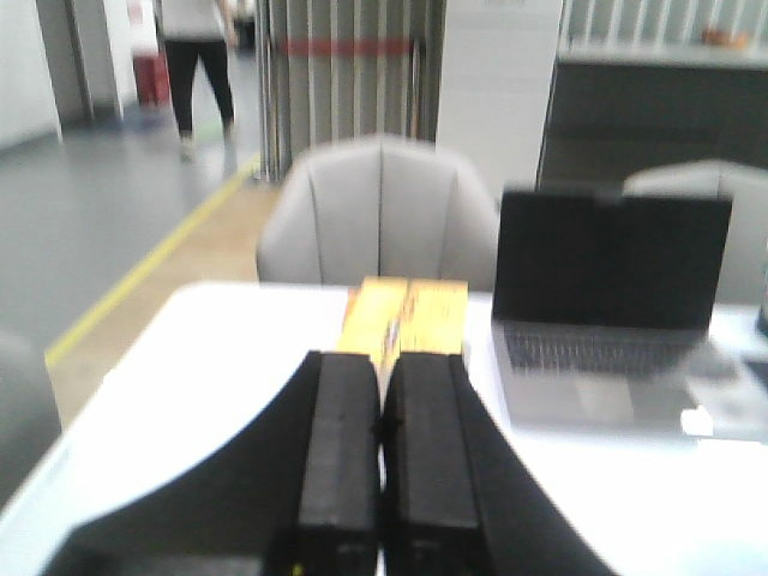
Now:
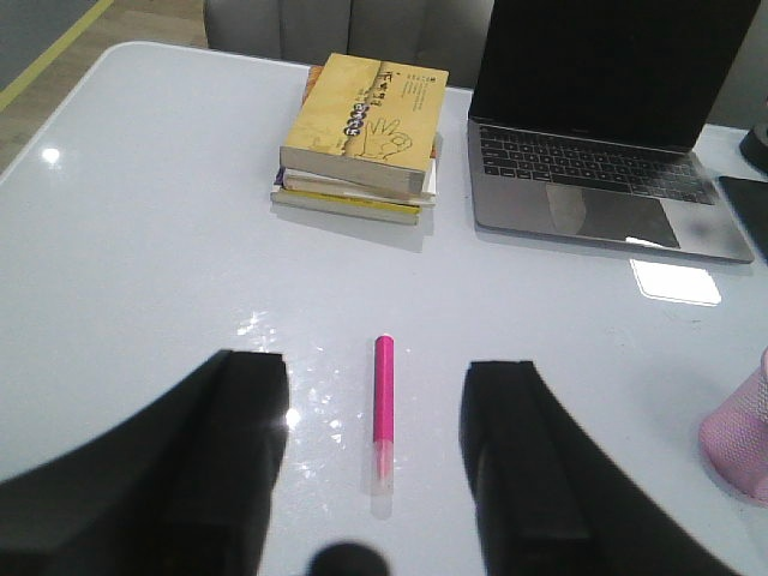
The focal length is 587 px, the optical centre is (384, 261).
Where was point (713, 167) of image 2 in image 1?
[734, 345]
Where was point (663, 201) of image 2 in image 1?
[690, 381]
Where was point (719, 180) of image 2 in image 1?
[741, 357]
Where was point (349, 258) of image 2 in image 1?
hidden
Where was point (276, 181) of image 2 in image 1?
hidden
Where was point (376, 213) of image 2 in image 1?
hidden
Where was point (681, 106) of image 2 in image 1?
[685, 293]
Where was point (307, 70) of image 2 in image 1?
[346, 292]
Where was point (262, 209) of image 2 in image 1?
hidden
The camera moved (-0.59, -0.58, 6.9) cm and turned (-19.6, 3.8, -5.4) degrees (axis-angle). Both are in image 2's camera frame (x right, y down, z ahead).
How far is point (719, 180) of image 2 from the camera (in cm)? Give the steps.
In image 1: (741, 357)
Lens distortion: small
With the camera's turn undone = (741, 357) rotated by (19.6, -3.8, 5.4) degrees = (687, 185)
Parallax in x = 687 − 719 = -32 px
Pixels from centre = 687 − 384 = 303 px
Depth = (focal length × move right − pixels from centre × move ahead) / parallax = (587 × (-0.59) − 303 × 6.9) / (-32) = (-346.33 − 2090.7) / (-32) = -2437.03 / (-32) = 76.2 cm
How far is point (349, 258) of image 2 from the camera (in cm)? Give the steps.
In image 1: hidden, so can't triangulate
Depth ≈ 56.3 cm
